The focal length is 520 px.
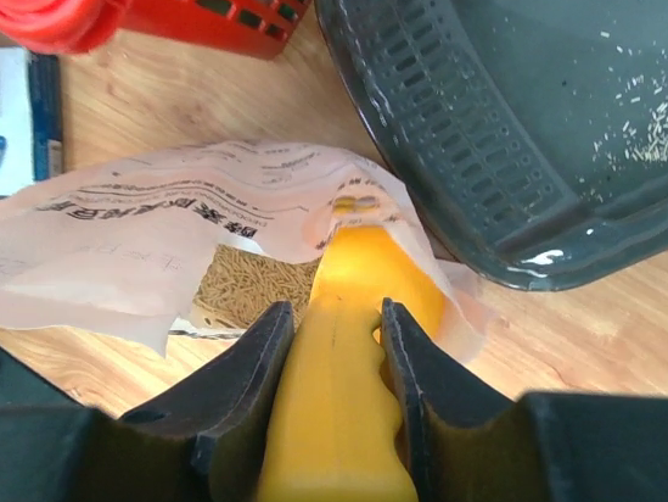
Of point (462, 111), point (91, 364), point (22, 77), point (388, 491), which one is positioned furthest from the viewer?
point (91, 364)

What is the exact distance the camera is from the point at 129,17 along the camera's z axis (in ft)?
0.617

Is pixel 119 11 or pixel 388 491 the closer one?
pixel 388 491

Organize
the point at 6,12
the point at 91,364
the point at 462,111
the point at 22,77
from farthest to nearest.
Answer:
the point at 91,364, the point at 22,77, the point at 462,111, the point at 6,12

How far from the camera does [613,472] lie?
3.2 cm

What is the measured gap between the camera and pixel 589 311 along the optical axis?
35.8 cm

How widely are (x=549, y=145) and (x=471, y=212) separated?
0.316 feet

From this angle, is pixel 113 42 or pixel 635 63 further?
pixel 113 42

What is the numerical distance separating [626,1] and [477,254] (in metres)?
0.189

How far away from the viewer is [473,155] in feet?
0.955

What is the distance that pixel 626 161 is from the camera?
33.7 centimetres

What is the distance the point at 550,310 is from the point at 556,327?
0.042 feet

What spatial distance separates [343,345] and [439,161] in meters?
0.201

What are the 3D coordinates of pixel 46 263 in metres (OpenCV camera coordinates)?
(-0.084, 0.004, 0.152)

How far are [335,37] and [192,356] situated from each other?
27.3cm

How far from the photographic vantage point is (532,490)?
0.118ft

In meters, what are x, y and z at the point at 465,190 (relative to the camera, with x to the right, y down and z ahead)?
(0.074, -0.034, 0.293)

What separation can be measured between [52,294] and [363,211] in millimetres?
106

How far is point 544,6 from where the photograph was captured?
13.16 inches

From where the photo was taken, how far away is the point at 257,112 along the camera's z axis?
15.35 inches

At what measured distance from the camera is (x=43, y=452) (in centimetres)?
3.3

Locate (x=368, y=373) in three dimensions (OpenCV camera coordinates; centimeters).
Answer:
(0.7, 2.4, 10.2)

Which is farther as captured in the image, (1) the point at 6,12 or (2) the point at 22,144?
(2) the point at 22,144
